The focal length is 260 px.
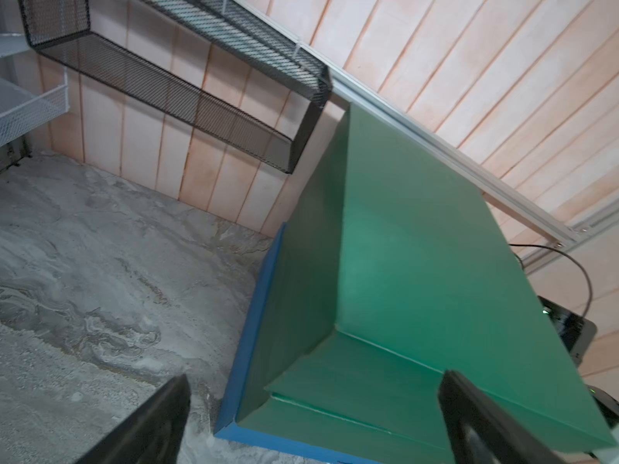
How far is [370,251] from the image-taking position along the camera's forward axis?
0.19 metres

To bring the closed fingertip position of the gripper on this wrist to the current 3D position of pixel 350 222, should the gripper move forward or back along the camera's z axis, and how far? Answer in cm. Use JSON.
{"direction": "forward", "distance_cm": 10.2}

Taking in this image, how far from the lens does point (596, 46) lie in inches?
16.62

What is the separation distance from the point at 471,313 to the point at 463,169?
41.0 centimetres

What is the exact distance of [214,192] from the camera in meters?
0.60

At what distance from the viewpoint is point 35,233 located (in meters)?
0.43

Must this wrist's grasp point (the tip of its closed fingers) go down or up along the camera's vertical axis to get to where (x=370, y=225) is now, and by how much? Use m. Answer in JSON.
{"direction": "up", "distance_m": 0.057}

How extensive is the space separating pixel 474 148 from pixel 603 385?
55.3 centimetres

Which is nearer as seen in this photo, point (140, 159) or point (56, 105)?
point (56, 105)

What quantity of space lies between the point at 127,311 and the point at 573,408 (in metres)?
0.53

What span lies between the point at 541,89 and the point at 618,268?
0.43 m

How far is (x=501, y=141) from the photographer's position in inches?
20.66

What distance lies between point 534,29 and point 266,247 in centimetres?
61.7

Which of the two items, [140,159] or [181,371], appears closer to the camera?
[181,371]

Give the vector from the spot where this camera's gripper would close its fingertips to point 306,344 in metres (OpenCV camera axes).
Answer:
(-0.004, 0.016, 0.073)

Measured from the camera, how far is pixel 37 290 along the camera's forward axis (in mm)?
383

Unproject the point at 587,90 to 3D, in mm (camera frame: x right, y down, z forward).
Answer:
(500, -238, 459)

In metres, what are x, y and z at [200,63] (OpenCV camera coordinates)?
(-0.181, -0.264, 0.445)

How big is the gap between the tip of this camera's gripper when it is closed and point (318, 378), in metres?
0.10

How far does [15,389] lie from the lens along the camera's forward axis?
1.027 ft

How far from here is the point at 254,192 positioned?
0.60 m

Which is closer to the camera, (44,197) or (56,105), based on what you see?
(56,105)

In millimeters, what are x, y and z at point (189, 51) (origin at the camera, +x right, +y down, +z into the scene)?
(-194, -275, 434)

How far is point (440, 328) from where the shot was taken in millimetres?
174

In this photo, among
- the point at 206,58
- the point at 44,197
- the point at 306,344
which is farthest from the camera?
the point at 44,197

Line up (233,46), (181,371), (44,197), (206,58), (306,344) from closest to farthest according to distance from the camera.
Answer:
(306,344) → (233,46) → (181,371) → (206,58) → (44,197)

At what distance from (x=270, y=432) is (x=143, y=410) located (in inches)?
10.44
